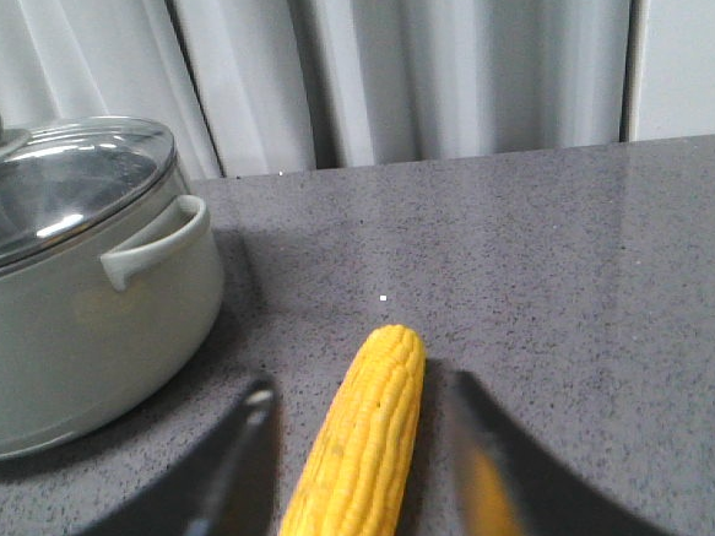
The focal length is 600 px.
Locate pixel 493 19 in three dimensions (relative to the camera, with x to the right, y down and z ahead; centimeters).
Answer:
(13.7, -25.0, 59.9)

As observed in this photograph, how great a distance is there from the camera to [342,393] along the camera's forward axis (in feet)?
1.077

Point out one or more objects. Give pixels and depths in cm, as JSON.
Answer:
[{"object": "corn", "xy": [363, 454], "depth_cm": 28.9}]

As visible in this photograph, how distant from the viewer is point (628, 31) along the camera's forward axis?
1.940 feet

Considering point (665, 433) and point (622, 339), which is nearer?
point (665, 433)

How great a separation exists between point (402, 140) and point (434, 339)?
13.18 inches

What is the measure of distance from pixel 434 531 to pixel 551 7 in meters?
0.510

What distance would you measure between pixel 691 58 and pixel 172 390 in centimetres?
56.0

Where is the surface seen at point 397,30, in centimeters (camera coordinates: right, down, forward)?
(4.3, -25.0, 62.6)

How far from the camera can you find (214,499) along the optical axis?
0.076 metres

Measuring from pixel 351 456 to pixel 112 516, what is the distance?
223mm

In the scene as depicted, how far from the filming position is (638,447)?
0.323 meters

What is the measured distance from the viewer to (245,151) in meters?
0.685

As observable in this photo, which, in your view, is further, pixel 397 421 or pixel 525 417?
pixel 525 417

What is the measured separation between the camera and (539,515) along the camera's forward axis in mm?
70

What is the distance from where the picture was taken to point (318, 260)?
526mm

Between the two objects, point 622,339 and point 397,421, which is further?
point 622,339

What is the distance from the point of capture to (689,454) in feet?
1.032
